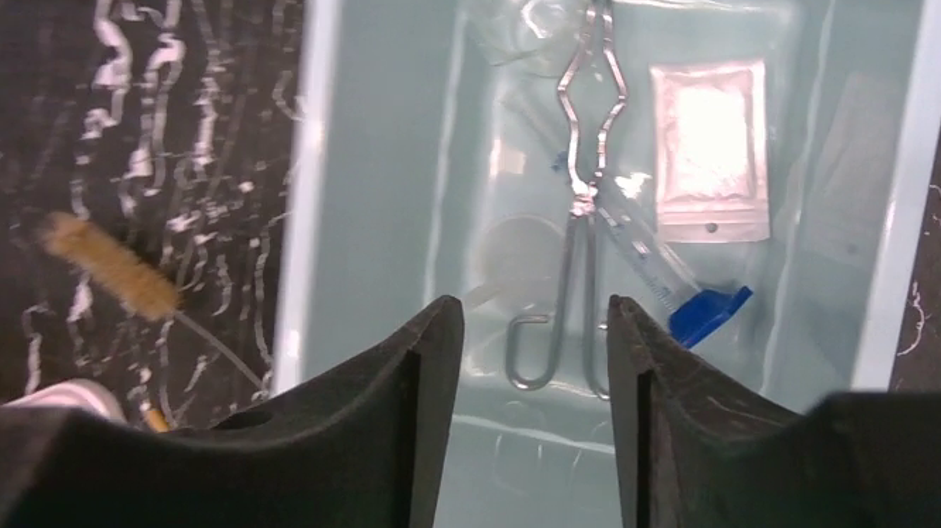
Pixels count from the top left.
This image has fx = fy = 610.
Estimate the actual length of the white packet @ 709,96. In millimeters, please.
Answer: 96 millimeters.
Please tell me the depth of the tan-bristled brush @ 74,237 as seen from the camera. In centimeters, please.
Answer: 38.8 centimeters.
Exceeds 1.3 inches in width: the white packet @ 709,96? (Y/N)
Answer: Y.
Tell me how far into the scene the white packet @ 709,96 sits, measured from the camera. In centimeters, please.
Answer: 32.8 centimeters.
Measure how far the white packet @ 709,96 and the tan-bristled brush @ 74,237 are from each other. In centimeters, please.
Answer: 40.4 centimeters.
